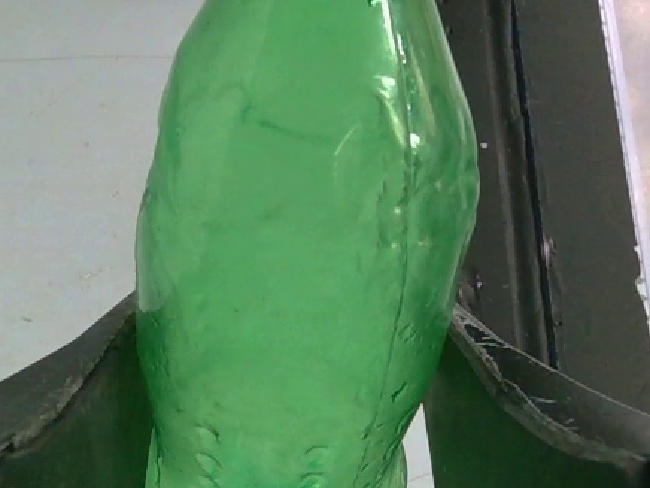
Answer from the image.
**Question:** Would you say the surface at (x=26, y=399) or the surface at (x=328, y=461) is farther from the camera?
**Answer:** surface at (x=328, y=461)

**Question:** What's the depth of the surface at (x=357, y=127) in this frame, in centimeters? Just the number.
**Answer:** 8.5

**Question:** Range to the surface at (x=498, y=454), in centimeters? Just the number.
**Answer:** 9.0

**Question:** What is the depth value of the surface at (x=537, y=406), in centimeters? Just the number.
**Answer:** 8.4

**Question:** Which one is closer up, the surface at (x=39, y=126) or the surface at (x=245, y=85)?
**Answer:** surface at (x=245, y=85)

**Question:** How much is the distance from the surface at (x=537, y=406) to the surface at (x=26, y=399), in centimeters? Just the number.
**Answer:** 6.8

